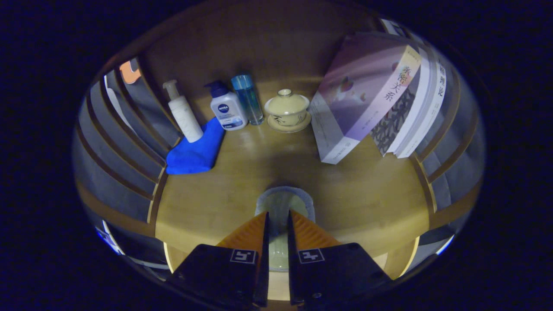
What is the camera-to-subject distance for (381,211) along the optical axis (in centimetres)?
14.5

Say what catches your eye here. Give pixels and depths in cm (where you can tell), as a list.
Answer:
- pale dish (283,203)
- bench (224,190): 20.8 cm

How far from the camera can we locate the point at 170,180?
234 mm

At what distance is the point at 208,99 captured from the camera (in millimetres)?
257

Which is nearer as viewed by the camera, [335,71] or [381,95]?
[381,95]

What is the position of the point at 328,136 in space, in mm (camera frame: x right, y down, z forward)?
(73, -36, 197)

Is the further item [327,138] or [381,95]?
[327,138]

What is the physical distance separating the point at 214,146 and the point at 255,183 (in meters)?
0.130

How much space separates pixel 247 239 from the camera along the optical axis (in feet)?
0.269

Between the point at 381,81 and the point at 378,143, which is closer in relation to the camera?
the point at 381,81

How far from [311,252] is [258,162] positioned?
191 millimetres

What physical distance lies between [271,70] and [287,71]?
30 mm

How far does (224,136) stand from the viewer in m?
0.297

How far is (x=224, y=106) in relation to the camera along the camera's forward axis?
23.6 cm

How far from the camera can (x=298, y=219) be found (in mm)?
114

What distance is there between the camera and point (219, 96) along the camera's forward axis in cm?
21.7

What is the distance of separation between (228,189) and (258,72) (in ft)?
0.825

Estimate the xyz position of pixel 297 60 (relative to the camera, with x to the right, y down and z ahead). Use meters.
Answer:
(0.033, -0.208, 0.195)
